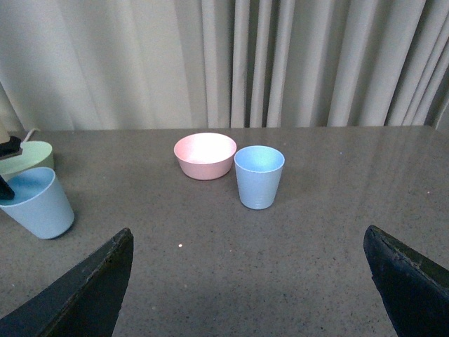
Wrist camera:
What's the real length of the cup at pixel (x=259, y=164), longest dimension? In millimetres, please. 102 mm.
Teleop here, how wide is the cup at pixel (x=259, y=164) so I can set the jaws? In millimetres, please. 65 mm.
